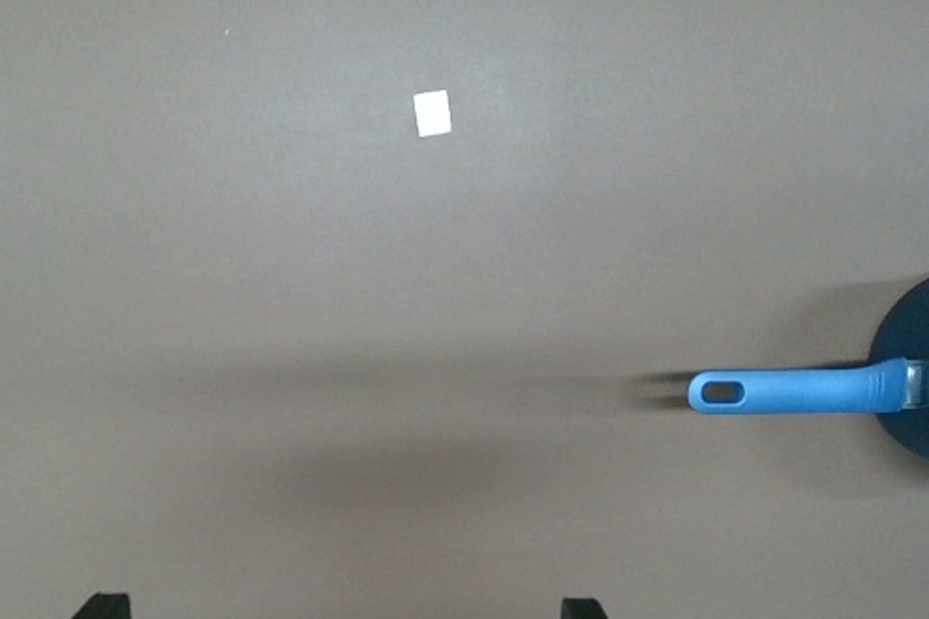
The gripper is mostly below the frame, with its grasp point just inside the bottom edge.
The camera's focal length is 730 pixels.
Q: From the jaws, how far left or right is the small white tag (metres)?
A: right by 0.038
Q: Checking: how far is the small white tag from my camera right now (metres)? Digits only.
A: 0.537
